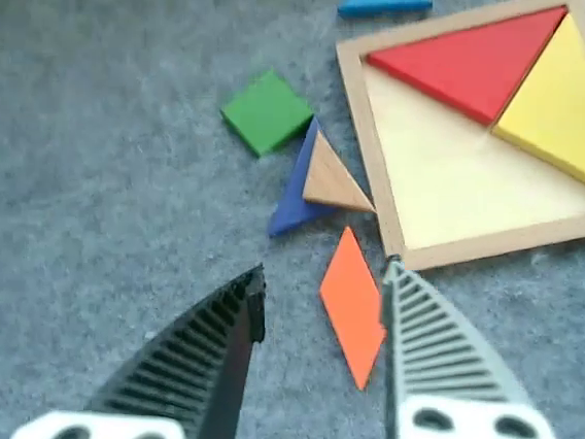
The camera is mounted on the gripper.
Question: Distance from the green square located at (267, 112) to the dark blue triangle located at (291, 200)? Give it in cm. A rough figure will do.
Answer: 5

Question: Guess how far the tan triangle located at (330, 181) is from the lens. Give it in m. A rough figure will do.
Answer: 0.21

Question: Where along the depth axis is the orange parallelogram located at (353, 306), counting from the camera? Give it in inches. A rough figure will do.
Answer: 8

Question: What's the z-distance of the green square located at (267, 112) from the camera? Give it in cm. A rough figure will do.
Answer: 23

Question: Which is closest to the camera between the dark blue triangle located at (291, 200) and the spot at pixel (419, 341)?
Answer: spot at pixel (419, 341)

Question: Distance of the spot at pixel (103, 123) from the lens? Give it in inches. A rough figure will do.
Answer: 10

